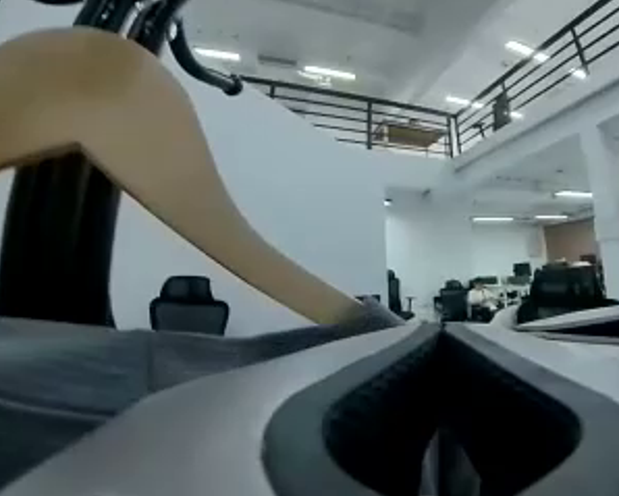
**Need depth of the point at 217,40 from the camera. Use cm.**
569.6 cm

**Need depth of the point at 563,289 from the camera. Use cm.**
119.6 cm

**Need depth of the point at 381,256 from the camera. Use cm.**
263.4 cm

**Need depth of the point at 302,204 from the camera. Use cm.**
249.5 cm

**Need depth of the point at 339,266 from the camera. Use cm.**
252.4 cm

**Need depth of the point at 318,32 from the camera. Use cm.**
512.2 cm

